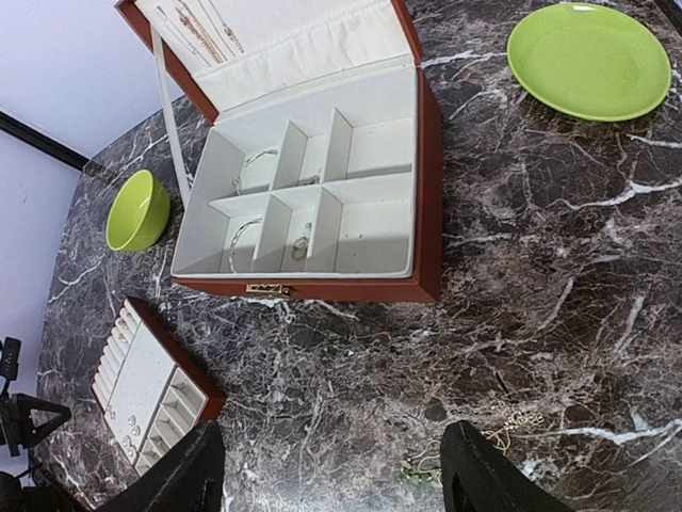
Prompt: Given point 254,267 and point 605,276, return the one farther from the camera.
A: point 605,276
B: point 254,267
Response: B

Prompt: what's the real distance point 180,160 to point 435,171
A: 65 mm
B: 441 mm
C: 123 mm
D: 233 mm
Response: D

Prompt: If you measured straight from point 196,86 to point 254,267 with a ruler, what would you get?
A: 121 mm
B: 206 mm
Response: B

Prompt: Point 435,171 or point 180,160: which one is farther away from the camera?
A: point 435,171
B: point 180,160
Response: B

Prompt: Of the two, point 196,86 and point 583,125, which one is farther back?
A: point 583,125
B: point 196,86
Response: B

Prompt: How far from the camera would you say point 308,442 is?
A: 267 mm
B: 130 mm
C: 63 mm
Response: A

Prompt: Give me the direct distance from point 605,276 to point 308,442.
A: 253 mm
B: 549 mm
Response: A

